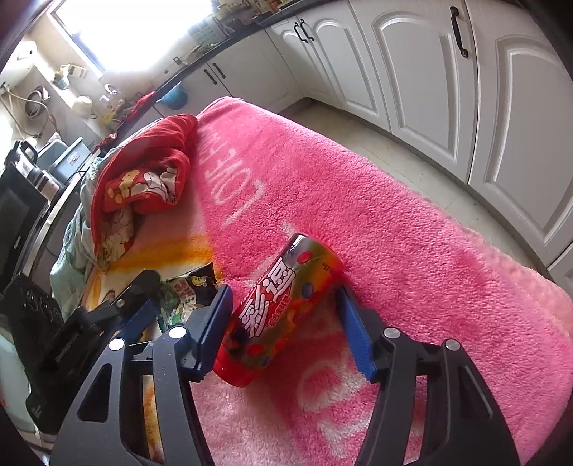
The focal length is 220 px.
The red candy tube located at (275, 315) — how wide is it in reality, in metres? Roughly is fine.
0.03m

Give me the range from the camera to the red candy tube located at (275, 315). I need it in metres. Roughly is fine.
0.10m

